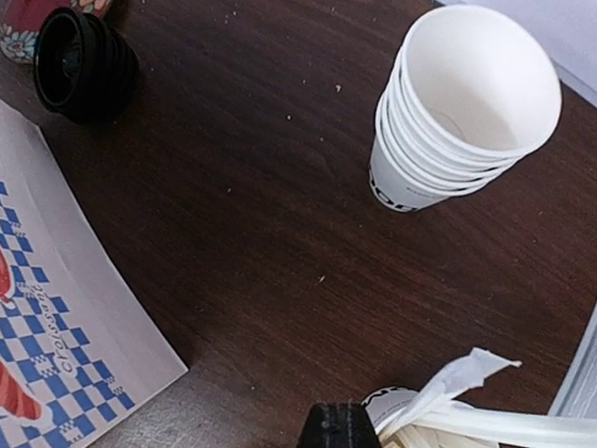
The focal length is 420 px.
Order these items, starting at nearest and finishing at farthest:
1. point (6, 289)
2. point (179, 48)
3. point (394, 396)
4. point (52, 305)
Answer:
point (6, 289) → point (52, 305) → point (394, 396) → point (179, 48)

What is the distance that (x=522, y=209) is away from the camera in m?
0.350

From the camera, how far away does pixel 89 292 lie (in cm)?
26.9

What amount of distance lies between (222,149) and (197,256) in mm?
95

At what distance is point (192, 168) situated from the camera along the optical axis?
354 millimetres

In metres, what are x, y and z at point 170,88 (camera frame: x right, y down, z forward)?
(-0.123, -0.126, 0.369)

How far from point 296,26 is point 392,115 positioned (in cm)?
22.4

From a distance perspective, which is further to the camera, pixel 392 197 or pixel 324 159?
pixel 324 159

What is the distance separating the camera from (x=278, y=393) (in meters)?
0.320

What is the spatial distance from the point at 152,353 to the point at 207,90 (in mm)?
234

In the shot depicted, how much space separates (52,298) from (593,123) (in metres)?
0.518

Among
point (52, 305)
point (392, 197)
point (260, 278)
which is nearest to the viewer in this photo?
point (52, 305)

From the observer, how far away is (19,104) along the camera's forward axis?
36.7cm

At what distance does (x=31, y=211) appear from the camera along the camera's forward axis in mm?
259

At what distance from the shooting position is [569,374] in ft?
1.095

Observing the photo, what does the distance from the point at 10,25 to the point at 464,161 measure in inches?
19.71

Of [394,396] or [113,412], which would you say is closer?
[113,412]

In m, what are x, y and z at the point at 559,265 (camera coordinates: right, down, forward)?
(0.245, 0.042, 0.340)

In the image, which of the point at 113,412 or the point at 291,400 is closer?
the point at 113,412

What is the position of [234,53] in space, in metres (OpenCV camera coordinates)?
(-0.064, -0.162, 0.376)

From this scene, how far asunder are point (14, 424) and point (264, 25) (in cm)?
38.4

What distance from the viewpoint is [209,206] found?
1.143 feet

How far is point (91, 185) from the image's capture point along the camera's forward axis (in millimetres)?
351
